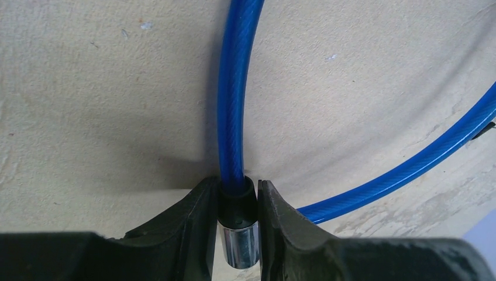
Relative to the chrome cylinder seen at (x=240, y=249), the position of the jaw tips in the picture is higher.
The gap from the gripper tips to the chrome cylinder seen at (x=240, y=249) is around 1.5 inches.
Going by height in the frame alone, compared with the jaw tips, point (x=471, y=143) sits higher.
